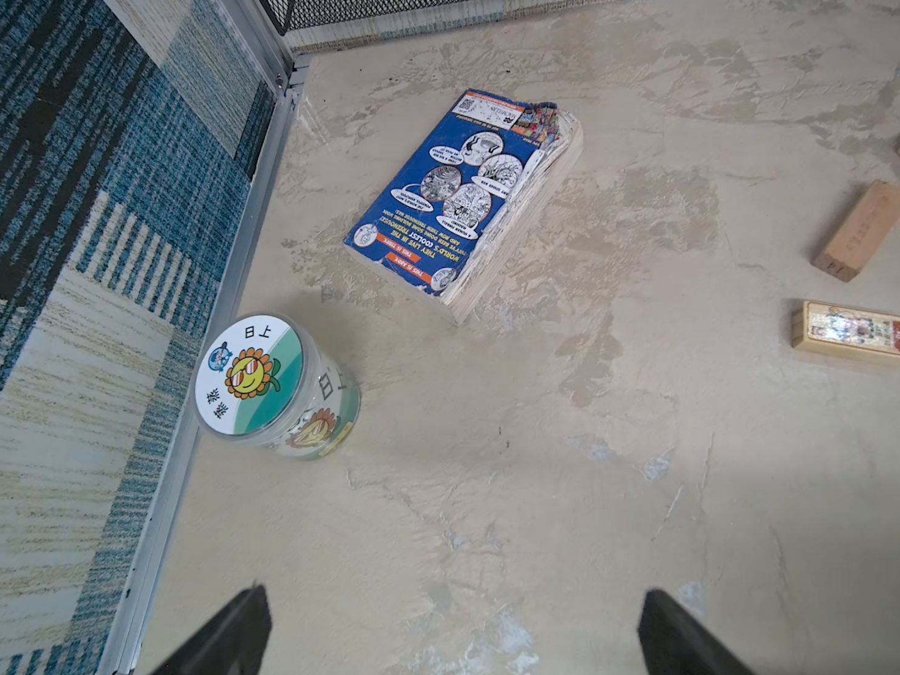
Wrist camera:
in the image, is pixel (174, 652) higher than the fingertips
no

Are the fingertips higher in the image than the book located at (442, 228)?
no

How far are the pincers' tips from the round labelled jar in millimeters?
195 mm

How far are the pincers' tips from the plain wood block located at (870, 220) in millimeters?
378 mm

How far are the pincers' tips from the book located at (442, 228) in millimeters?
286 mm

